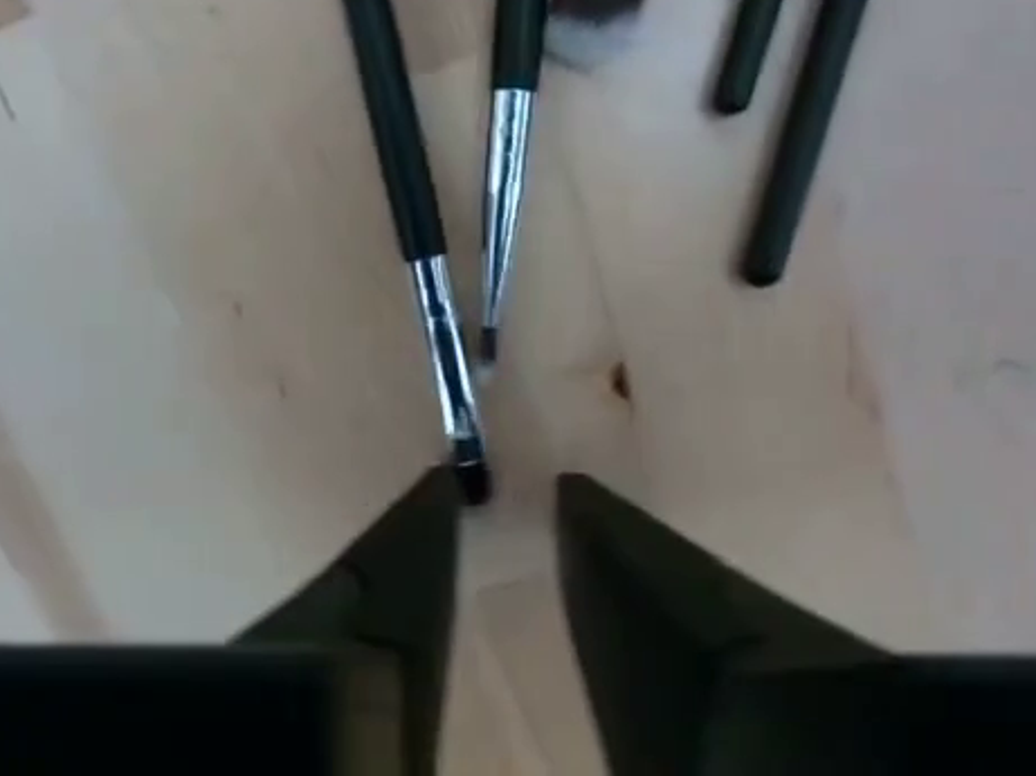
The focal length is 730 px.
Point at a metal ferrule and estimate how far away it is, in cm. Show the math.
Pixel: (513, 102)
Opposite edges: (493, 327), (514, 90)
Size in pixels = √((514 - 493)² + (327 - 90)²) = 238 px
Physical size ≈ 2.8 cm
Depth = focal length × physical size / size in pixels = 730 × 2.8 / 238 = 8.6 cm
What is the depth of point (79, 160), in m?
0.088
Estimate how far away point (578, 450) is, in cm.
9.6
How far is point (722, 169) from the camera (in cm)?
8.6
